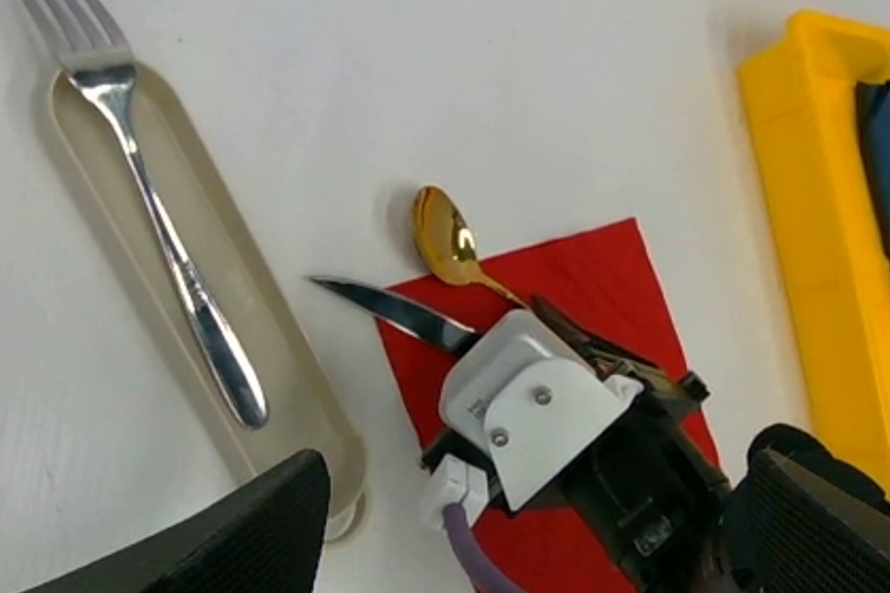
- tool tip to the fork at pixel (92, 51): 10.2 inches.
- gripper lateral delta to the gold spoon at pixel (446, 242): Left 1.8 inches.
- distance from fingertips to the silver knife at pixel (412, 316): 9.8 inches.
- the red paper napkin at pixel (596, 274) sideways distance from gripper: Right 1.2 inches.
